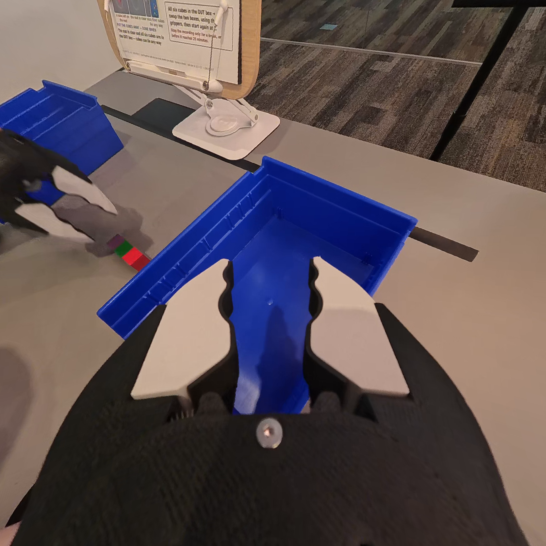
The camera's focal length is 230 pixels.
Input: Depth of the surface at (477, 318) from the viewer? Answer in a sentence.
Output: The surface at (477, 318) appears at a camera distance of 28.6 cm.
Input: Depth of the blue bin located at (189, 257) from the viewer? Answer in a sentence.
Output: The blue bin located at (189, 257) appears at a camera distance of 29.3 cm.
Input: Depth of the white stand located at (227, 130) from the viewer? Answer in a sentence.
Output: The white stand located at (227, 130) appears at a camera distance of 51.4 cm.
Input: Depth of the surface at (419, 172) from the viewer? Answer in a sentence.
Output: The surface at (419, 172) appears at a camera distance of 40.5 cm.
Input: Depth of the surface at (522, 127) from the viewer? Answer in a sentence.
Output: The surface at (522, 127) appears at a camera distance of 140.4 cm.
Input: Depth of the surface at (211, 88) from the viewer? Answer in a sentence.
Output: The surface at (211, 88) appears at a camera distance of 35.1 cm.
